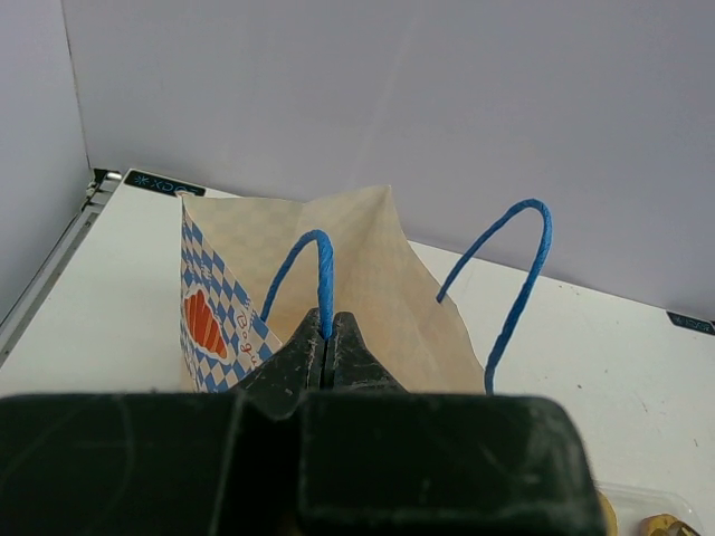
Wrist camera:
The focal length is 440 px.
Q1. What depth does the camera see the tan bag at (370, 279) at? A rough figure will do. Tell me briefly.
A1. The tan bag at (370, 279) lies at roughly 0.35 meters from the camera.

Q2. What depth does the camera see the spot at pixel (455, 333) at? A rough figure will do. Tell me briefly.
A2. The spot at pixel (455, 333) lies at roughly 0.27 meters from the camera.

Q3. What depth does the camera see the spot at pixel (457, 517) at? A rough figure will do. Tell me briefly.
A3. The spot at pixel (457, 517) lies at roughly 0.03 meters from the camera.

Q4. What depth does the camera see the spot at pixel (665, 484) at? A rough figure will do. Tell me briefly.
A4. The spot at pixel (665, 484) lies at roughly 0.57 meters from the camera.

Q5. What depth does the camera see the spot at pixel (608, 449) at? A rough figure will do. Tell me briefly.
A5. The spot at pixel (608, 449) lies at roughly 0.58 meters from the camera.

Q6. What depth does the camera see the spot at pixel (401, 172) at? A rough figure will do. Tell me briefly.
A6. The spot at pixel (401, 172) lies at roughly 0.64 meters from the camera.

